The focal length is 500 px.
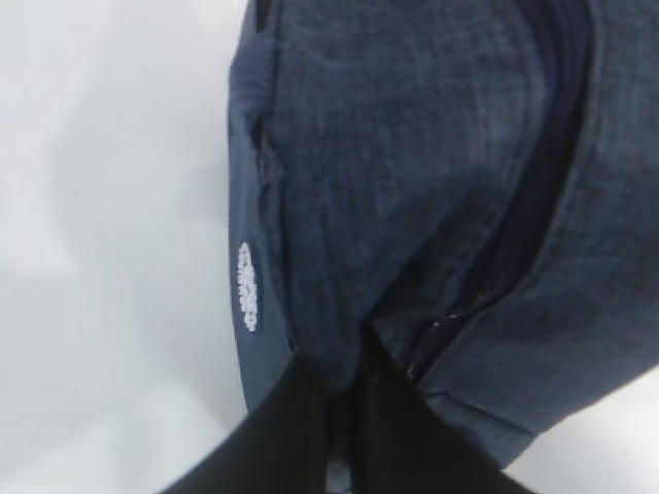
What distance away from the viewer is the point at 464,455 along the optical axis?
70 mm

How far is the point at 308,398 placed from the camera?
84 millimetres

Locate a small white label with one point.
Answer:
(245, 289)

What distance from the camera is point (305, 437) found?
0.074m

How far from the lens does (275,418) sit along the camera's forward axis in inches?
3.07

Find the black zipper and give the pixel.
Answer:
[453,320]

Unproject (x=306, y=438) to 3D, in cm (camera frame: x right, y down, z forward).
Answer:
(-0.4, 3.0, 7.3)

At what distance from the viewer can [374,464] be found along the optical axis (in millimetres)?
69

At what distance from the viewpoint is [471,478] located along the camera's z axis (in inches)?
2.53

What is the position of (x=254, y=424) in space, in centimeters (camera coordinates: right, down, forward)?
(-1.2, 2.9, 7.7)

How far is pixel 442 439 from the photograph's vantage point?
7.4cm

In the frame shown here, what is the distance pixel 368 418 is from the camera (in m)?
0.081
